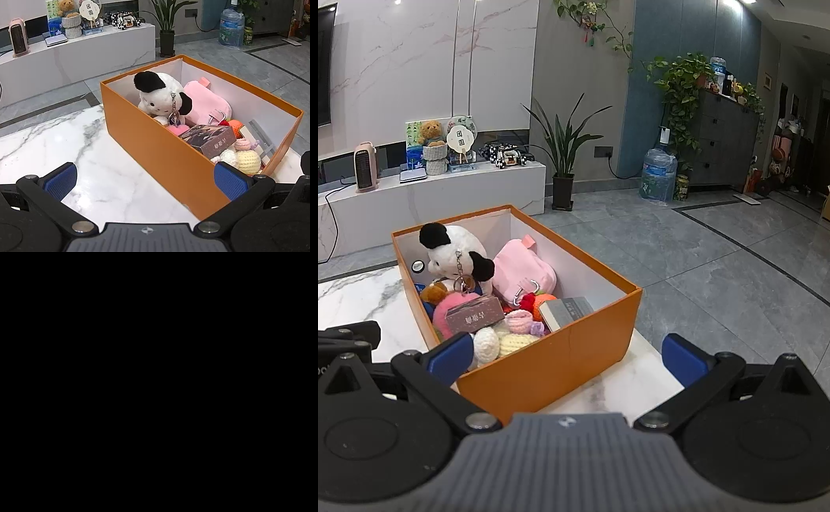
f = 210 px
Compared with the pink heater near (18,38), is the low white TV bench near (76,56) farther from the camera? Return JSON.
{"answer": true}
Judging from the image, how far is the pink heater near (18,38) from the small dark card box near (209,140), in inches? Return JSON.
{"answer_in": 51.5}
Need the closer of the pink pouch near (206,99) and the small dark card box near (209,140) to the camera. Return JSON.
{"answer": "small dark card box"}
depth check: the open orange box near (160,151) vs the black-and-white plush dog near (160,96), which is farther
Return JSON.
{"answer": "black-and-white plush dog"}
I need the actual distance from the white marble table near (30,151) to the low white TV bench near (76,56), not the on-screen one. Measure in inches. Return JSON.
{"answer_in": 44.1}
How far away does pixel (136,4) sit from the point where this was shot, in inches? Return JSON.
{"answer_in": 63.1}
